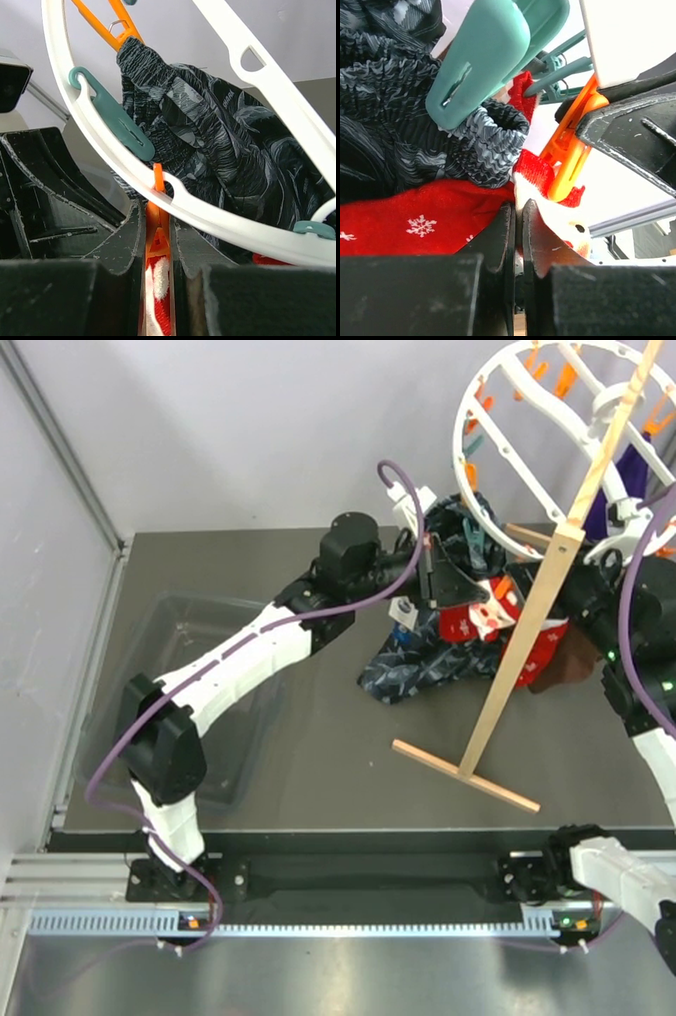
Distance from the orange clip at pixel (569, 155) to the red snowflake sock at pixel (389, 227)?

I get 9.8 centimetres.

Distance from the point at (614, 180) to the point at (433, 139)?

I get 66.6 centimetres.

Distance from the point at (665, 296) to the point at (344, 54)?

I get 11.7 centimetres.

